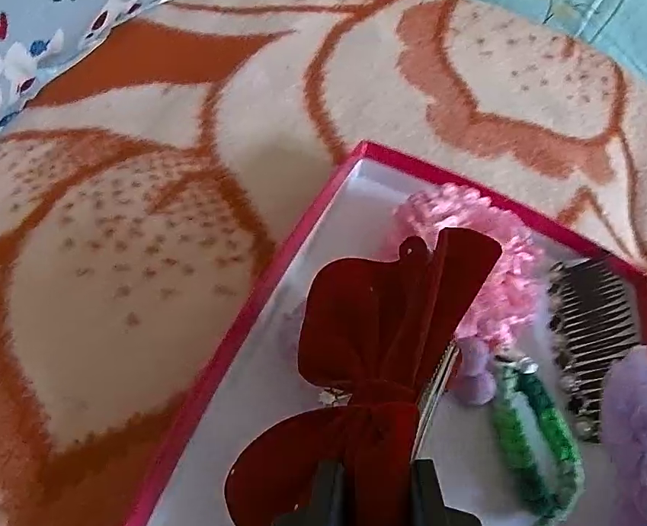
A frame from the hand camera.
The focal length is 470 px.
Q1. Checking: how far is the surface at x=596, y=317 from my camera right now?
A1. 23.1 cm

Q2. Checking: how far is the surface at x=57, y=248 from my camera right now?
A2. 22.9 cm

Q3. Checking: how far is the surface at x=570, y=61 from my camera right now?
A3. 42.1 cm

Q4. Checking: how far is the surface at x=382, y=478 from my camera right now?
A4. 10.8 cm

